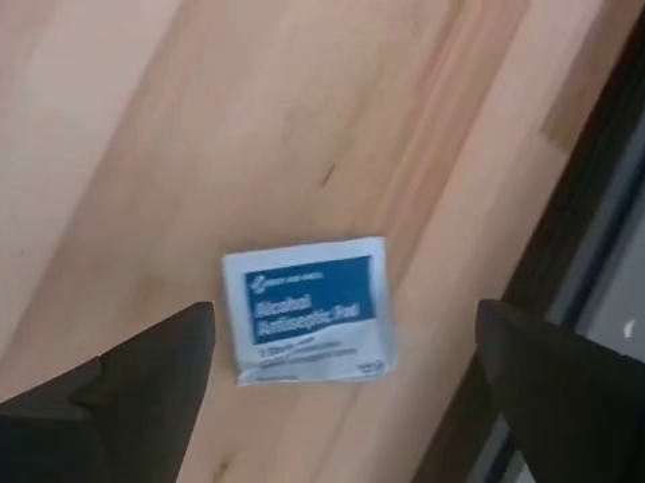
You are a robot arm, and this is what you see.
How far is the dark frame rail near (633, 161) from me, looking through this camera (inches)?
Approx. 5.4 inches
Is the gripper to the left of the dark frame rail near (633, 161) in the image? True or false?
True
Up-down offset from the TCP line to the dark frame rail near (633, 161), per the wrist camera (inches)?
1.3 inches up
